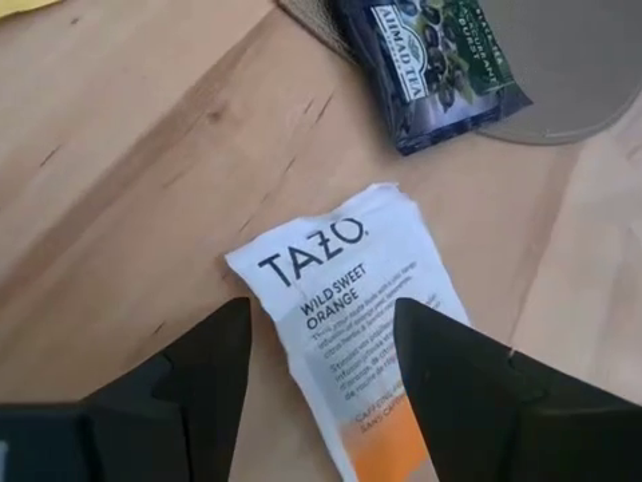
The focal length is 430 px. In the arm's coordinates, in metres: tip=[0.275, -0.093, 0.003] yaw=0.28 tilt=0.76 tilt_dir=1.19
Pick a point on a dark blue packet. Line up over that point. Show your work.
Dark blue packet: at (434, 67)
Going straight down, the gripper lands at: (312, 321)
Offset right in the picture ≈ 0.045 m
Offset up in the picture ≈ 0.086 m
Picture right, in the arm's axes = (cos(yaw), sin(yaw)) = (cos(0.28), sin(0.28)) = (0.961, 0.276)
Picture up, in the arm's axes = (-sin(yaw), cos(yaw)) = (-0.276, 0.961)
Move = offset right × picture right + offset up × picture up = 0.045 × (0.961, 0.276) + 0.086 × (-0.276, 0.961) = (0.020, 0.095) m
New position = tip + move = (0.275, -0.093) + (0.020, 0.095) = (0.295, 0.002) m
Distance to move = √(0.020² + 0.095²) = 0.097 m
Lined up to begin with (within 0.02 m)? 0.097 ≥ 0.02, so no
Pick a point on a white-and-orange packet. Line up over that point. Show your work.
White-and-orange packet: at (368, 340)
Going straight down, the gripper lands at: (312, 321)
Offset right in the picture ≈ 0.019 m
Offset up in the picture ≈ -0.005 m
Picture right, in the arm's axes = (cos(yaw), sin(yaw)) = (cos(0.28), sin(0.28)) = (0.961, 0.276)
Picture up, in the arm's axes = (-sin(yaw), cos(yaw)) = (-0.276, 0.961)
Move = offset right × picture right + offset up × picture up = 0.019 × (0.961, 0.276) + (-0.005) × (-0.276, 0.961) = (0.020, 0.000) m
New position = tip + move = (0.275, -0.093) + (0.020, 0.000) = (0.295, -0.093) m
Distance to move = √(0.020² + 0.000²) = 0.02000 m
Lined up to begin with (within 0.02 m)? 0.02000 ≥ 0.02, so no
